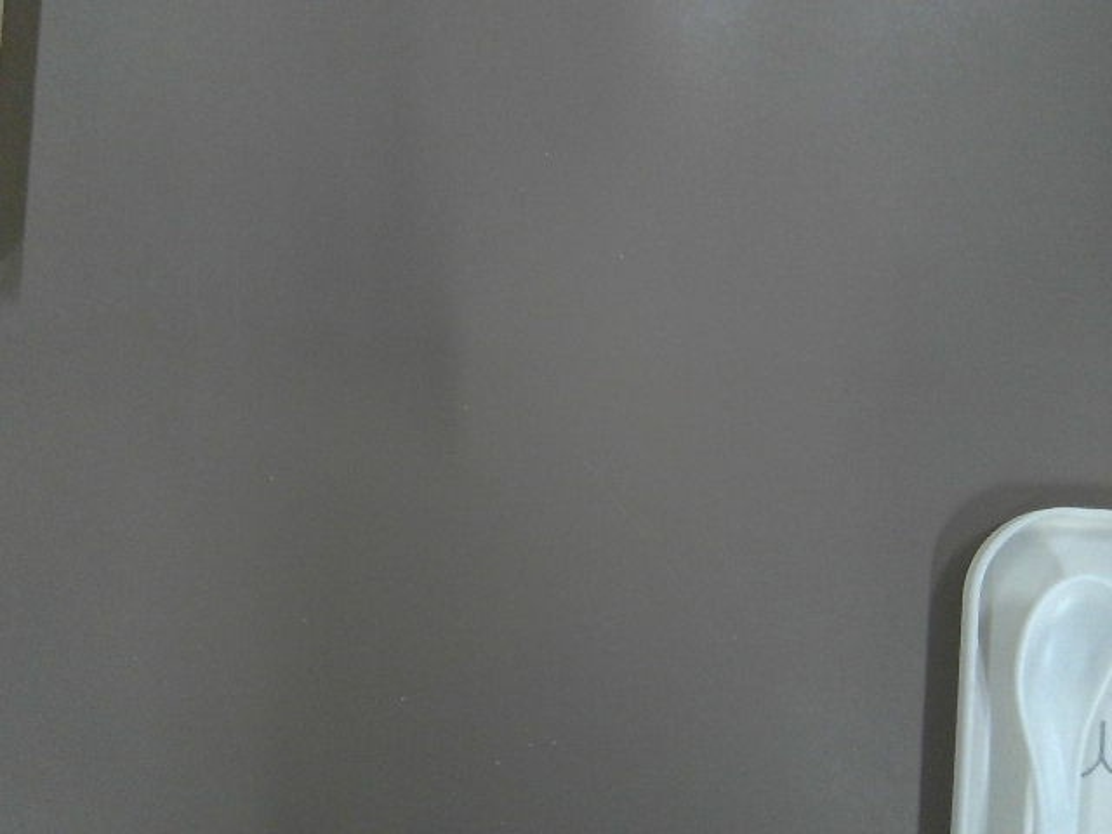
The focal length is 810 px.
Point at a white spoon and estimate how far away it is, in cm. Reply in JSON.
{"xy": [1064, 661], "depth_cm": 28.2}
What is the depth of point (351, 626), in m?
0.29
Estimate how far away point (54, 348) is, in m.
0.29
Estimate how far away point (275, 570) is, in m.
0.29
